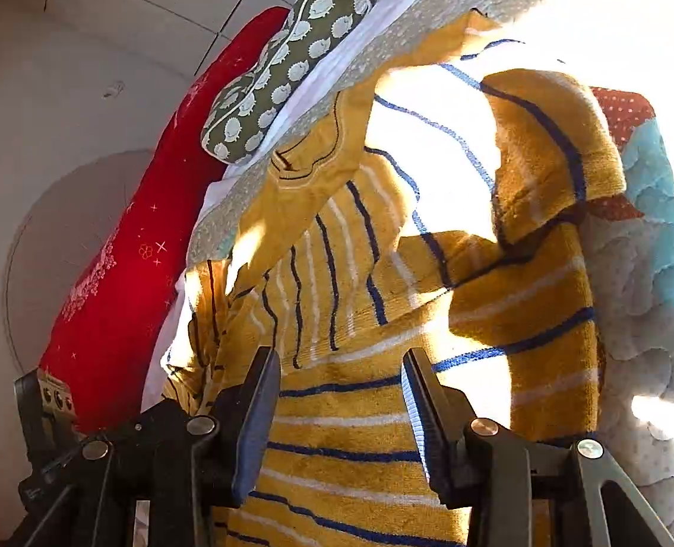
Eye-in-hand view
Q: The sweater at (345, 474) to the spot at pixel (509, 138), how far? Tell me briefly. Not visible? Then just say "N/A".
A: The 3D distance between the sweater at (345, 474) and the spot at pixel (509, 138) comes to 7.2 inches.
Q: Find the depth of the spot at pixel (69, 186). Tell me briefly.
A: In this image, the depth of the spot at pixel (69, 186) is roughly 54.6 inches.
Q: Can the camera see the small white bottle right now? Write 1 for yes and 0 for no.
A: 0
